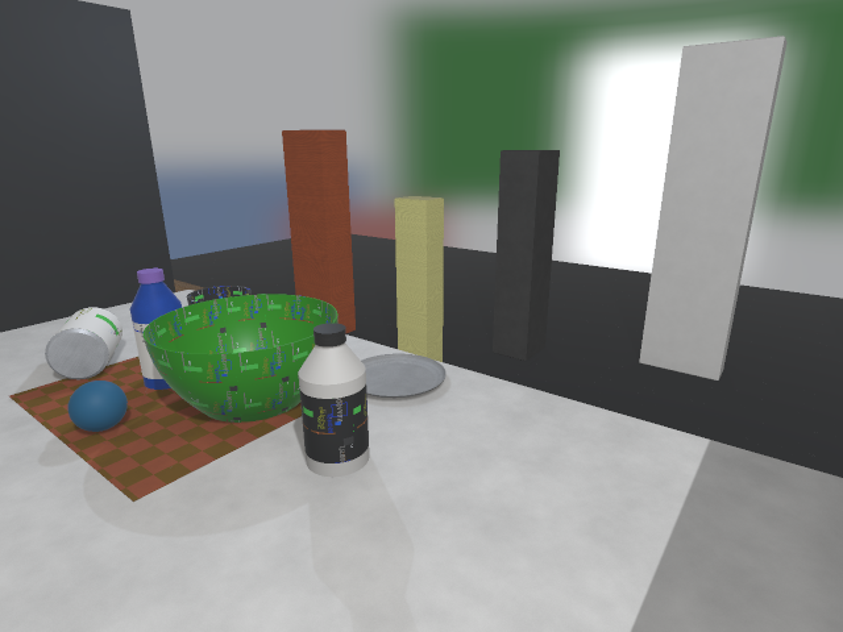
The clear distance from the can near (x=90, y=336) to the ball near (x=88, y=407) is 13 cm.
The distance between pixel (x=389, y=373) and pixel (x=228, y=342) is 23 cm.
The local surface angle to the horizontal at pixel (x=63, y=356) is 90°.
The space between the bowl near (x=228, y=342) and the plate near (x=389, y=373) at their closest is 4 cm.
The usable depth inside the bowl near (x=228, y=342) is 10 cm.
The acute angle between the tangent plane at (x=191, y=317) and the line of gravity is 8°.
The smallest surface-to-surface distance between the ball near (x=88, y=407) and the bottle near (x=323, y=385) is 22 cm.
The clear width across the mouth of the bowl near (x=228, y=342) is 22 cm.
